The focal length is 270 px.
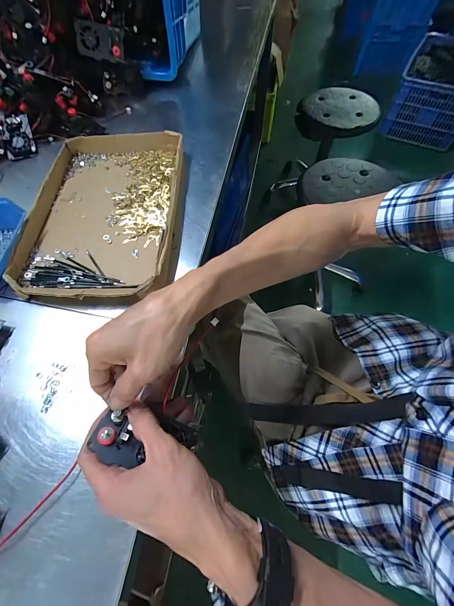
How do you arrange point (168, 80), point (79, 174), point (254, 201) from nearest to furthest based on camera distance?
point (79, 174) → point (168, 80) → point (254, 201)

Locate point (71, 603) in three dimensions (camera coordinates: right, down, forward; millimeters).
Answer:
(-132, 250, 227)

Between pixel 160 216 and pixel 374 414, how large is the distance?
41.3 cm

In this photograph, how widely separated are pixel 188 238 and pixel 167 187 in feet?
0.374

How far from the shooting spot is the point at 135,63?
23.39 inches

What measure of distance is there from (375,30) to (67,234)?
2226 millimetres

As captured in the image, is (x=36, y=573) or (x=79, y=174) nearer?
(x=36, y=573)

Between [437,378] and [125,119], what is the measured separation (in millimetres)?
698

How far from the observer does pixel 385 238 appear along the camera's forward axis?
31.1 cm

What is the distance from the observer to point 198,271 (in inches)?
9.89

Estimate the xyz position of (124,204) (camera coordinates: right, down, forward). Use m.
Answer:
(-0.174, -0.165, 0.434)

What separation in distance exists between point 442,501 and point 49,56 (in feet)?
2.992

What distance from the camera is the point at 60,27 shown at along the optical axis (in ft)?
1.635

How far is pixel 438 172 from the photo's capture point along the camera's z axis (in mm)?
1661

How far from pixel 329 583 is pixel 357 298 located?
4.036ft

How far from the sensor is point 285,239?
0.302 m

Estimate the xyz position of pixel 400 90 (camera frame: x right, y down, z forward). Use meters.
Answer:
(0.913, -1.141, 1.501)

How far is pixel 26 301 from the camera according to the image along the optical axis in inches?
14.01

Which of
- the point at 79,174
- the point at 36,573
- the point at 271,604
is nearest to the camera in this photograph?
the point at 271,604

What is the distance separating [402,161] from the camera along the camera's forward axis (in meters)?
1.648

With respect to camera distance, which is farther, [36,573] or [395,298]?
[395,298]

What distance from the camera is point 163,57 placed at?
0.597 meters

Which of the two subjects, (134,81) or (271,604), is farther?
(134,81)
